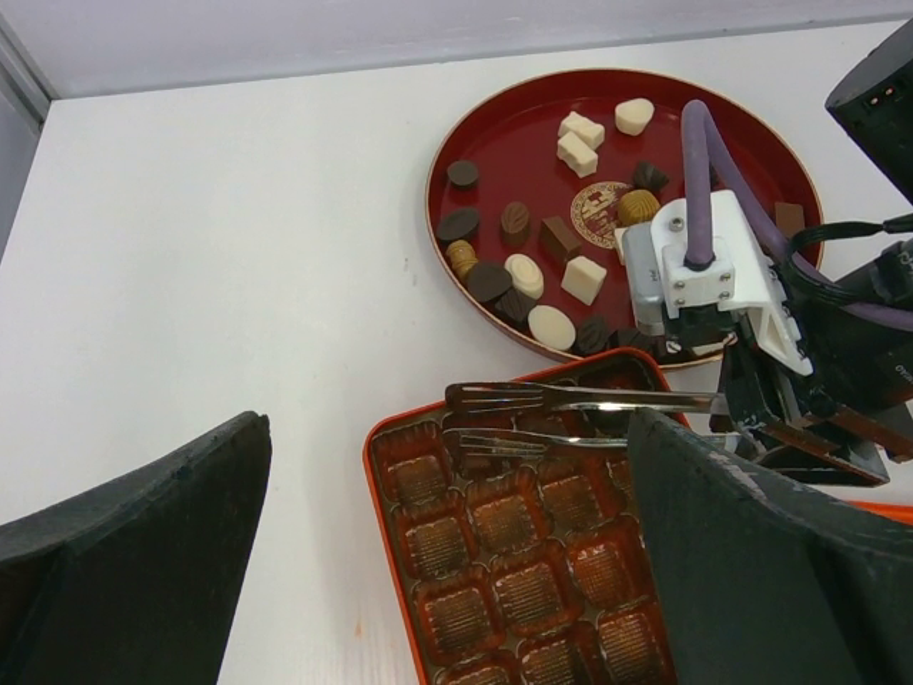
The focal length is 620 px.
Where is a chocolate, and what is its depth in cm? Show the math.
Location: (514, 220)
Opposite edges: (515, 201), (515, 247)
Apparent size = 247 - 201 = 46 px
Real size ≈ 3.7 cm
Depth = focal length * real size / apparent size = 620 * 3.7 / 46 = 49.9 cm
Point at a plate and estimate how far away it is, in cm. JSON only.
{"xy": [505, 136], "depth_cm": 53.6}
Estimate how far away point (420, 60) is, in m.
0.615
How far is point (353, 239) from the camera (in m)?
0.495
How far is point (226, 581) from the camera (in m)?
0.119
